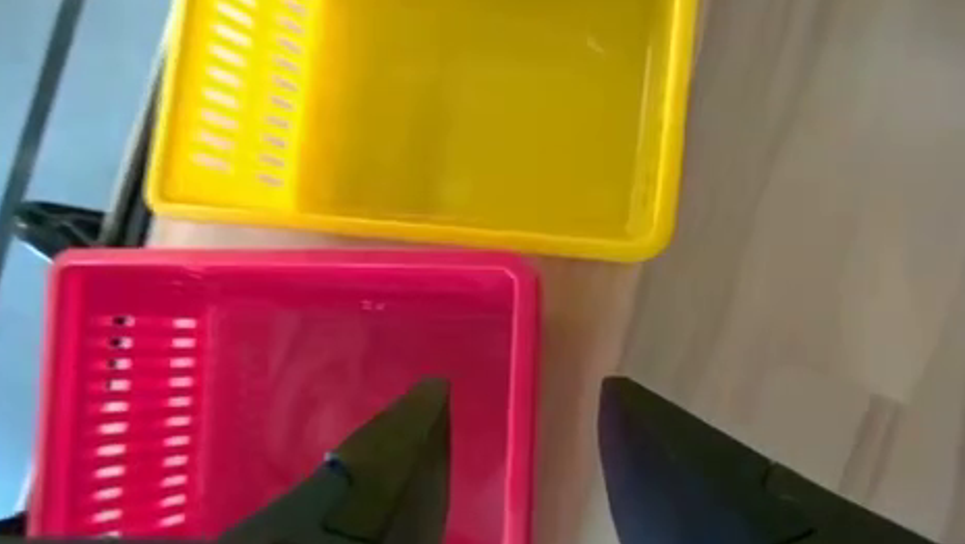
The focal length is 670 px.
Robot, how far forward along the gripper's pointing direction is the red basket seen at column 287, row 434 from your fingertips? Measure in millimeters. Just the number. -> 136
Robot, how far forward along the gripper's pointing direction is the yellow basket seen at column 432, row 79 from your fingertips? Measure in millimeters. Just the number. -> 173
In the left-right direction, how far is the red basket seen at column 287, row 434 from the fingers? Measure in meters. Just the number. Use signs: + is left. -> 0.09
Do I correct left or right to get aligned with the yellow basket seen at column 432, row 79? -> left
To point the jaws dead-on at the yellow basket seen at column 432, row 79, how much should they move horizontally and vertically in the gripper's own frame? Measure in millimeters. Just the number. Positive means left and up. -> (27, 44)
